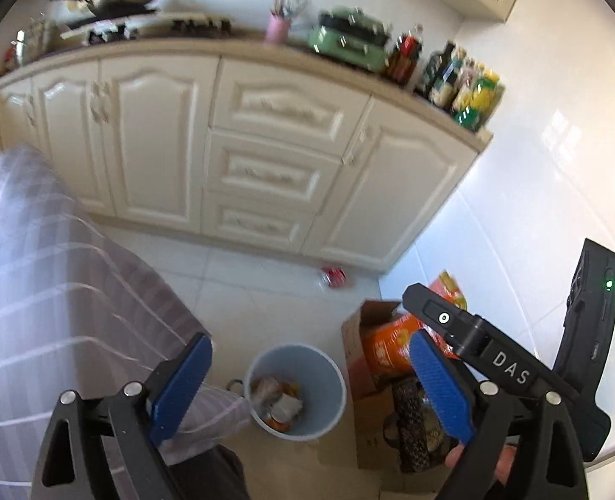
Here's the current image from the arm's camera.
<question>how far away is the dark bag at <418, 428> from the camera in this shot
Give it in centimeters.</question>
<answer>About 48.6 centimeters.</answer>
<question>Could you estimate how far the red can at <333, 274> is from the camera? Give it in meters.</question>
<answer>About 1.105 meters.</answer>
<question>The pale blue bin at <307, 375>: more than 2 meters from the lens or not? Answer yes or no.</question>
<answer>No.</answer>
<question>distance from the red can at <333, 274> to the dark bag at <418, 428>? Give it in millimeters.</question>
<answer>About 720 millimeters.</answer>
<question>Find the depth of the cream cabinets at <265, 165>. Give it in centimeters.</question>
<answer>About 75.8 centimeters.</answer>
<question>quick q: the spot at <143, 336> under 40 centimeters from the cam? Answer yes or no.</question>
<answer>Yes.</answer>
